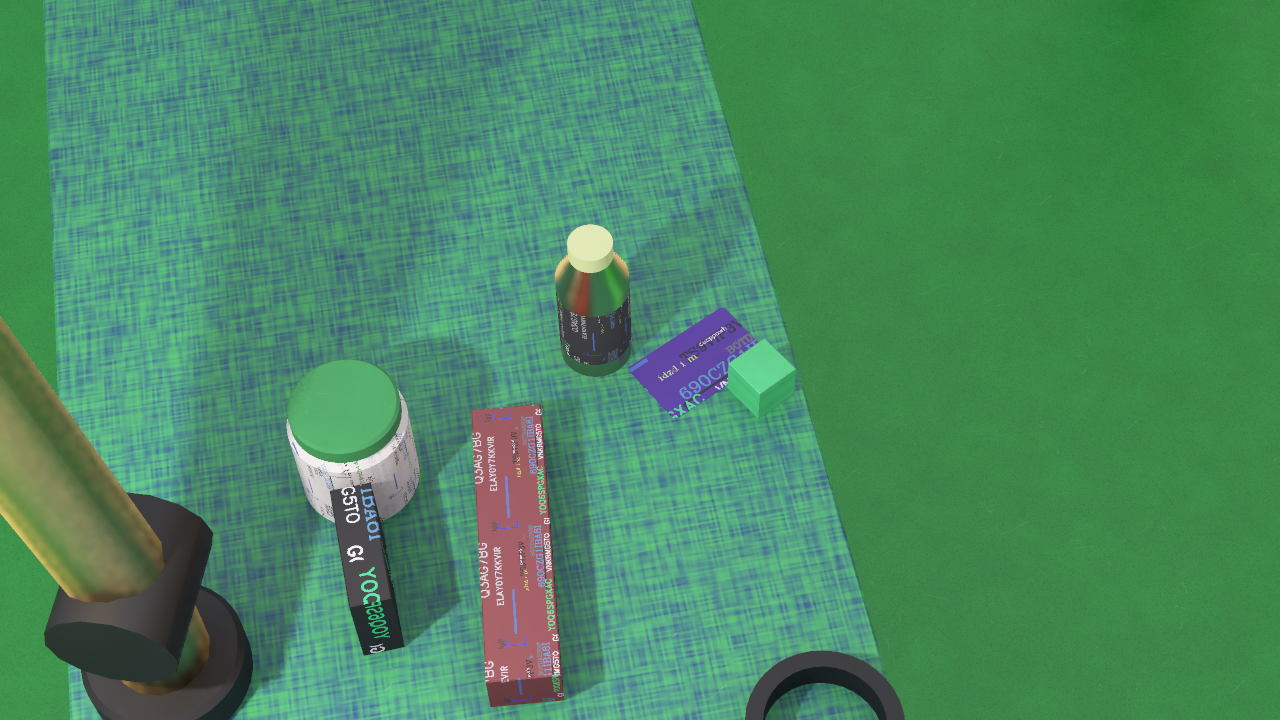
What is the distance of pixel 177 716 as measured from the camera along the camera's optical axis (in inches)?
47.81

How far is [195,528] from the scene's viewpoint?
1168 mm

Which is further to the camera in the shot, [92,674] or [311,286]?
[311,286]

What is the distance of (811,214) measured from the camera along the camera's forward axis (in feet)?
7.605

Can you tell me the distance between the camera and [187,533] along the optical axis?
3.815ft

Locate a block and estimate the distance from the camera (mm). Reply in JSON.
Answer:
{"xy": [761, 378], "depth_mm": 1348}

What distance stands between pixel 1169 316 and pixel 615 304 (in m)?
1.089

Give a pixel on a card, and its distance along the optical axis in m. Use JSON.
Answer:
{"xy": [693, 362], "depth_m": 1.394}

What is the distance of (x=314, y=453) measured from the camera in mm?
1256

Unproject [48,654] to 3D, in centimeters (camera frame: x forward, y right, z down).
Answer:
(201.9, -60.0, 29.9)

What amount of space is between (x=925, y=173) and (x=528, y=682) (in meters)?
1.265

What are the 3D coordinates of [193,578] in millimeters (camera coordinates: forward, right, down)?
(1163, -261, 128)

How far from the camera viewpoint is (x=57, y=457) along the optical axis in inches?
40.22

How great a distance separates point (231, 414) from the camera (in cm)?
137.7

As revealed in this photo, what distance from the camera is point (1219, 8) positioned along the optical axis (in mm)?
2489

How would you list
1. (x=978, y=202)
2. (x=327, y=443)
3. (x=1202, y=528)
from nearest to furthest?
1. (x=327, y=443)
2. (x=1202, y=528)
3. (x=978, y=202)

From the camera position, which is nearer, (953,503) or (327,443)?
(327,443)

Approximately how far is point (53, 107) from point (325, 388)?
42.1cm

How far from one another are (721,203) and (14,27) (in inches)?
53.83
